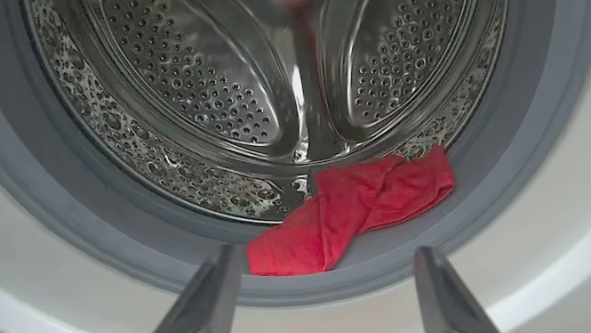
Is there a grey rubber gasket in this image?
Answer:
Yes
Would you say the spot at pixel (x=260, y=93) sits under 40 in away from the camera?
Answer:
Yes
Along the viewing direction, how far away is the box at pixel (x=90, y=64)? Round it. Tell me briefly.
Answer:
The camera can't see the box from here.
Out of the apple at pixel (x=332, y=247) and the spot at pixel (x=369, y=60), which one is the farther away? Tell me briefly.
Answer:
I don't see any apple in this image.
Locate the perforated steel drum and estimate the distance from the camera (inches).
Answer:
(x=193, y=53), 21 in
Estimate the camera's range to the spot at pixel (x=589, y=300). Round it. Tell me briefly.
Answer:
The estimated depth of the spot at pixel (x=589, y=300) from the camera is 9 in.
